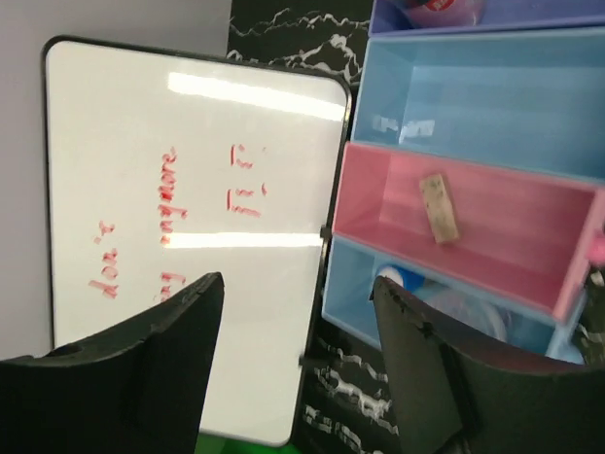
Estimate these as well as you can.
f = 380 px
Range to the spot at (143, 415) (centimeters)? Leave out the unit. 7.4
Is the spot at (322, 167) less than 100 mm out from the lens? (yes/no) no
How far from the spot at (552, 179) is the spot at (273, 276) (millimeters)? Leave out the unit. 262
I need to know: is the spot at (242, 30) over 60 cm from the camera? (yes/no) no
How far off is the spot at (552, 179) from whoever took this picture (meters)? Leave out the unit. 0.204
